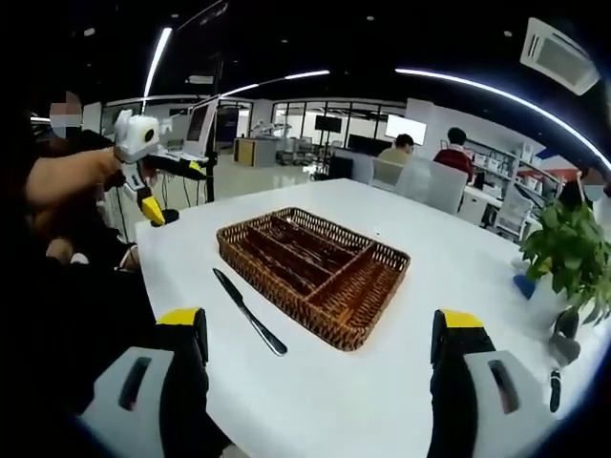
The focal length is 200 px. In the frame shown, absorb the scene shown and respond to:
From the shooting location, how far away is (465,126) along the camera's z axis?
3331 millimetres

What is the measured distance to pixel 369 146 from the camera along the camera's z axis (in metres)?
4.504

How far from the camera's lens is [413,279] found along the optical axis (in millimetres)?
409

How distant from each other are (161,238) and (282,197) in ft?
1.626

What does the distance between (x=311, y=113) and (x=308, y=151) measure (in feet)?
4.174

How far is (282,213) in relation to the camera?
1.790 feet

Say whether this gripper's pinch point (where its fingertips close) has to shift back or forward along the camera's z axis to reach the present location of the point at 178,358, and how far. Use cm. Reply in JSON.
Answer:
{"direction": "back", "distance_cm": 7.8}

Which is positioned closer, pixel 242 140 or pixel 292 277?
pixel 292 277

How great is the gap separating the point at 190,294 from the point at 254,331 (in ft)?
0.458

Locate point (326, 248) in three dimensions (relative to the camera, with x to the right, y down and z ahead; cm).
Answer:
(2.0, 5.6, 43.3)

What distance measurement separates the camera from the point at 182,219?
517mm

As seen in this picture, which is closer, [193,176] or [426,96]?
[193,176]

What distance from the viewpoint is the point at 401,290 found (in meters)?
0.373

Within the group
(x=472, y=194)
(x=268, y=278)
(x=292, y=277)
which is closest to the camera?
(x=268, y=278)

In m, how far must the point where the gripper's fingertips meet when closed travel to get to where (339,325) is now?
0.131

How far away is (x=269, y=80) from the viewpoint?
420.0 cm

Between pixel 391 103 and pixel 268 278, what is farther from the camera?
pixel 391 103

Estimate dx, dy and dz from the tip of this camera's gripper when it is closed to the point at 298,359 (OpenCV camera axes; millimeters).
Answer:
(-36, 128, 96)

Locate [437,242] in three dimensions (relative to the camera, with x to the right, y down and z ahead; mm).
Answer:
(412, 69, 595)

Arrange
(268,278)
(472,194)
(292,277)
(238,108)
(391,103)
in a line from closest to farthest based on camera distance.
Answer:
1. (268,278)
2. (292,277)
3. (472,194)
4. (391,103)
5. (238,108)

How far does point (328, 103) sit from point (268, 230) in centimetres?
573.4

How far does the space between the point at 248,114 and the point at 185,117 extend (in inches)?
79.96

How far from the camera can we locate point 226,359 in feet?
0.659

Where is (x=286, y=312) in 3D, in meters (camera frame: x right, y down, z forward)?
(-0.046, 0.141, 0.290)

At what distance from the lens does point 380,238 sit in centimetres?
58.0

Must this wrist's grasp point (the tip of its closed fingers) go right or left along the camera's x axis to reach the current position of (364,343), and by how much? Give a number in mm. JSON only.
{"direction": "right", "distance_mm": 60}

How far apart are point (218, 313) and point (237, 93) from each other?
260.27 inches
